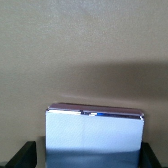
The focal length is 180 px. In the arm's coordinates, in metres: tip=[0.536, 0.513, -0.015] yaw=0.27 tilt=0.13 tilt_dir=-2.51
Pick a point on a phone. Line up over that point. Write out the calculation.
Phone: pixel (94, 150)
Spot straight below the gripper: (89, 146)
Gap right in the picture ≈ 0.009 m
Gap up in the picture ≈ 0.014 m (as if seen from straight overhead; perspective puts the point's pixel below the landing spot)
Picture right, in the arm's axes = (cos(yaw), sin(yaw)) = (cos(0.27), sin(0.27)) = (0.964, 0.267)
Picture up, in the arm's axes = (-sin(yaw), cos(yaw)) = (-0.267, 0.964)
Move = gap right × picture right + gap up × picture up = 0.009 × (0.964, 0.267) + 0.014 × (-0.267, 0.964) = (0.005, 0.016) m
Goal = tip + move = (0.536, 0.513) + (0.005, 0.016) = (0.541, 0.529) m
Length of the move = √(0.005² + 0.016²) = 0.017 m
Already lined up (within 0.02 m)? 0.017 < 0.02, so yes
